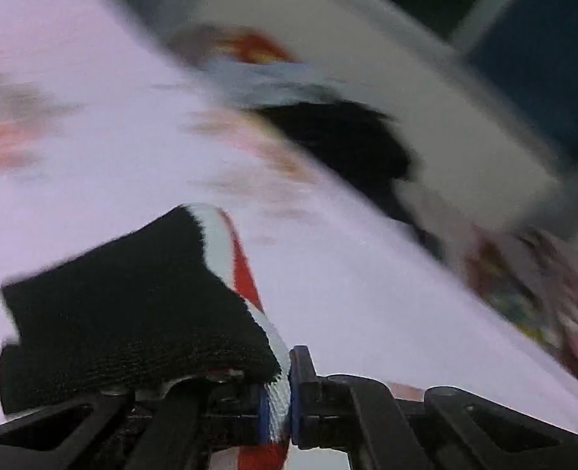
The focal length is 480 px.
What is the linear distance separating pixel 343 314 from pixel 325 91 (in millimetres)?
1031

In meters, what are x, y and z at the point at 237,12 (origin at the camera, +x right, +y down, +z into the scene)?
(-0.192, -0.852, 1.691)

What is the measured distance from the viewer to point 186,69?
51.1 cm

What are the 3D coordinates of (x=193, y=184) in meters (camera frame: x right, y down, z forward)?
(-0.075, -0.040, 0.371)

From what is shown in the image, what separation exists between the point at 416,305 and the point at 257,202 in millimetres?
184

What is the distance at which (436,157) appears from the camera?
6.080 feet

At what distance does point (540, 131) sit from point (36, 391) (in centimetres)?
211.3

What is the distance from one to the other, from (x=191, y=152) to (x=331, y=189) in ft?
0.59

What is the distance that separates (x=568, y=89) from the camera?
170.4 centimetres

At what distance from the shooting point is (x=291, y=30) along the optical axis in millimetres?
1704

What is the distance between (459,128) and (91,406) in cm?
191.5

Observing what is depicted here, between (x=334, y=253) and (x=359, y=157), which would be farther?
(x=359, y=157)

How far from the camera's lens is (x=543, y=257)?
1357 mm

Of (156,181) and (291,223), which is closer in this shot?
(156,181)

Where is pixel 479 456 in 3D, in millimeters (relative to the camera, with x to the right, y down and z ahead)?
(31, 36, 68)

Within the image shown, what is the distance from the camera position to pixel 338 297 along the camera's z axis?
0.39m

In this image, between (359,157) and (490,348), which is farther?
(359,157)

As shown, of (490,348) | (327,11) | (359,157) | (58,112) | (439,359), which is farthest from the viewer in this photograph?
(327,11)

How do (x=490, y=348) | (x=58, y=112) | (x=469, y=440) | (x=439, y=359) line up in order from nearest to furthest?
(x=469, y=440) → (x=58, y=112) → (x=439, y=359) → (x=490, y=348)

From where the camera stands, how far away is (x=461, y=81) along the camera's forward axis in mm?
1733

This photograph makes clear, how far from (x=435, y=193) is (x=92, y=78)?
170.5 cm

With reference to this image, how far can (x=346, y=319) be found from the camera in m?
0.37

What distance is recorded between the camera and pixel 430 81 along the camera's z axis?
1738mm
